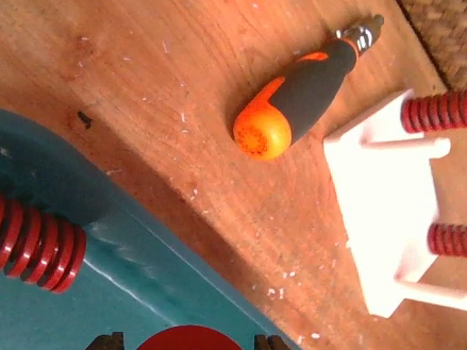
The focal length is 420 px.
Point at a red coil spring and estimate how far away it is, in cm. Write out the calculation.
Location: (29, 244)
Endpoints: (2, 268), (22, 206)
Span in the image = √((22 - 2)² + (268 - 206)²) = 65 px
Real span ≈ 2.4 cm
Distance from the camera = focal length × real span / span in the image = 420 × 2.4 / 65 = 15.5 cm
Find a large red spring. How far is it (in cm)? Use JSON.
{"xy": [448, 240], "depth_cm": 36.2}
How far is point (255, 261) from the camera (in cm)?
26.9
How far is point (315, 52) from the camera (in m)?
0.269
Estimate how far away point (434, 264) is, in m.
0.421
